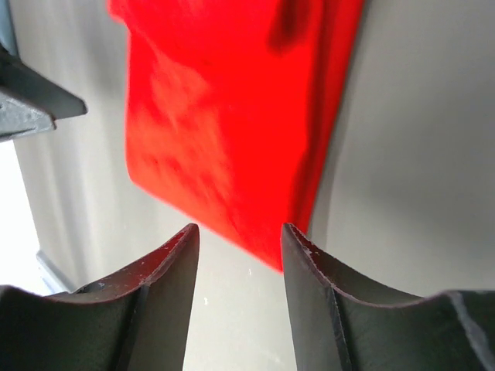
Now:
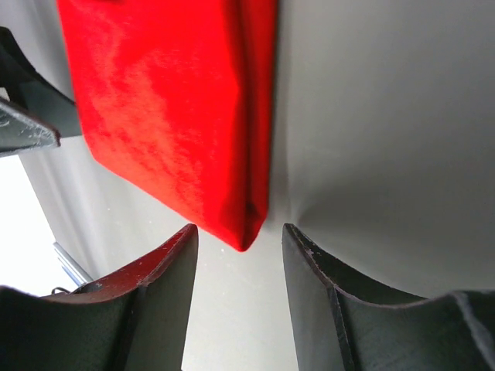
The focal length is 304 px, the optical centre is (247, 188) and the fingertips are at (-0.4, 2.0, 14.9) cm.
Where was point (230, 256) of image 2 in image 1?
[257, 276]
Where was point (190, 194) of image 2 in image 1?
[242, 222]
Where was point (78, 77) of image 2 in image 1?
[134, 109]
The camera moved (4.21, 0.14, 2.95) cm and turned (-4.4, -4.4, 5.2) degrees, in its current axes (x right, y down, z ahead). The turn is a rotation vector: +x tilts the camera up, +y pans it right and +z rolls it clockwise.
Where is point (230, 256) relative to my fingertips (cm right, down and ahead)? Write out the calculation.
In image 1: (257, 276)
Lens distortion: small
Without the rotation = (257, 276) rotated by (4.4, 4.4, -5.2) degrees = (287, 249)
Disparity in x = 287 − 230 = 57 px
Pixels from centre = 287 − 247 = 40 px
Depth = (focal length × move right − pixels from centre × move ahead) ÷ disparity = (304 × 4.21 − 40 × 2.95) ÷ 57 = (1279.84 − 118) ÷ 57 = 1161.84 ÷ 57 = 20.4 cm
Right of the camera = (x − centre x) × depth ÷ focal length = (230 − 247) × 20.4 ÷ 304 = -1.1 cm
Down from the camera = (y − centre y) × depth ÷ focal length = (256 − 188) × 20.4 ÷ 304 = 4.6 cm
From the fingertips = (right, down, depth) − fingertips = (-1.1, 4.6, 20.4) − (-0.4, 2.0, 14.9) = (-0.7, 2.6, 5.5) cm
Is that point where the fingertips would close? no
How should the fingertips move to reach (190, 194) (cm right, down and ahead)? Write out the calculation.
In image 1: (242, 222)
Lens distortion: small
Without the rotation = (242, 222) rotated by (4.4, 4.4, -5.2) degrees = (267, 198)
Disparity in x = 267 − 190 = 77 px
Pixels from centre = 267 − 247 = 20 px
Depth = (focal length × move right − pixels from centre × move ahead) ÷ disparity = (304 × 4.21 − 20 × 2.95) ÷ 77 = (1279.84 − 59) ÷ 77 = 1220.84 ÷ 77 = 15.9 cm
Right of the camera = (x − centre x) × depth ÷ focal length = (190 − 247) × 15.9 ÷ 304 = -3.0 cm
Down from the camera = (y − centre y) × depth ÷ focal length = (194 − 188) × 15.9 ÷ 304 = 0.3 cm
From the fingertips = (right, down, depth) − fingertips = (-3.0, 0.3, 15.9) − (-0.4, 2.0, 14.9) = (-2.6, -1.7, 1.0) cm
Is that point where the fingertips would close? no
